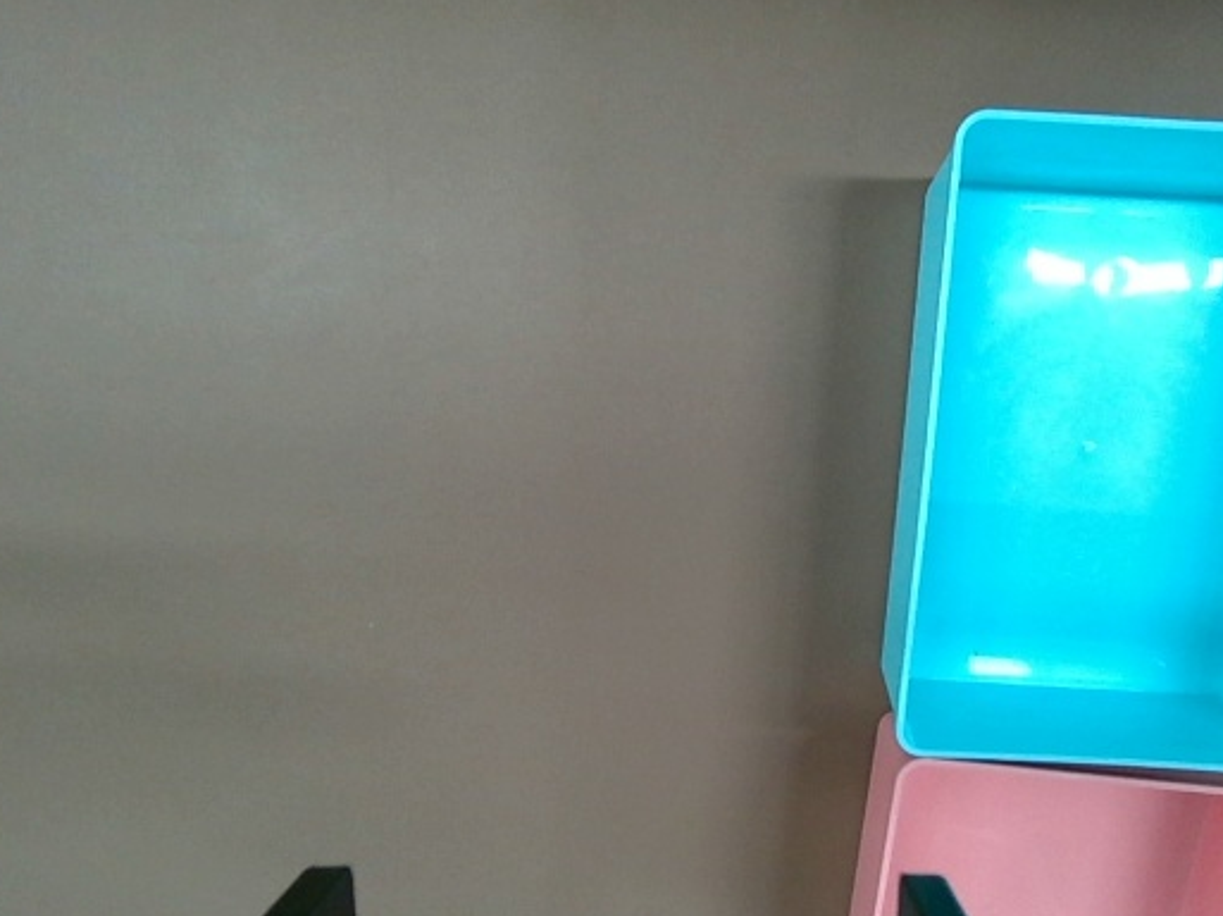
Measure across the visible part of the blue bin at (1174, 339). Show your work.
Actual size: about 32.1 cm
Edge pixels: (1138, 765), (1196, 123)
Apparent size = sqrt((1196 - 1138)^2 + (765 - 123)^2) = 645 px
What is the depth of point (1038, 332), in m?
0.543
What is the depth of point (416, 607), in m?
0.579
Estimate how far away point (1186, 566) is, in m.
0.567
